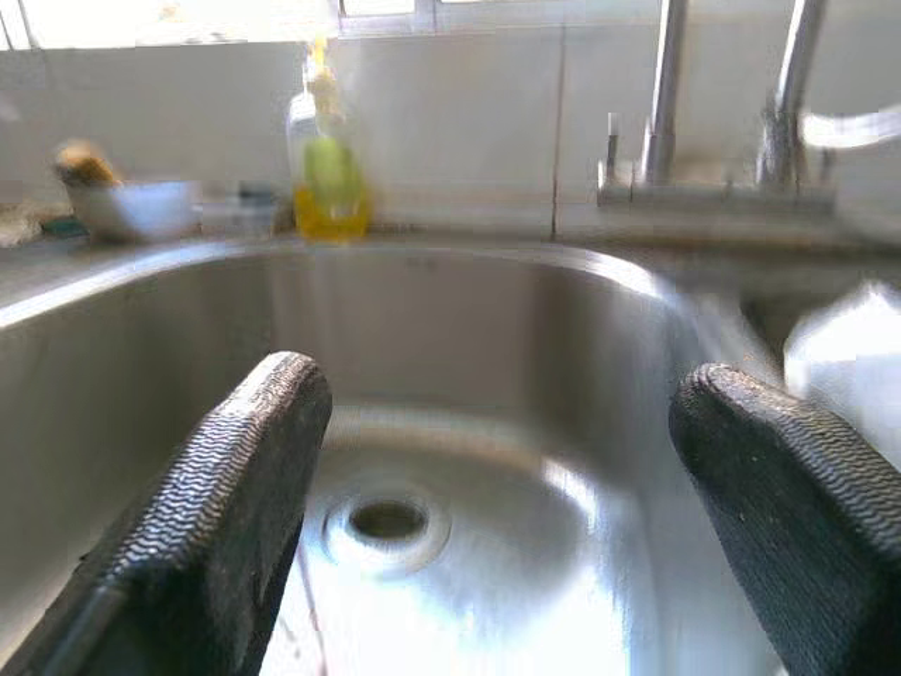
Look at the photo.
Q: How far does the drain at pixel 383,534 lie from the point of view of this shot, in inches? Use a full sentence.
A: The range from the camera to the drain at pixel 383,534 is 18.2 inches.
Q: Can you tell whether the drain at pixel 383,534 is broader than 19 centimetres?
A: No
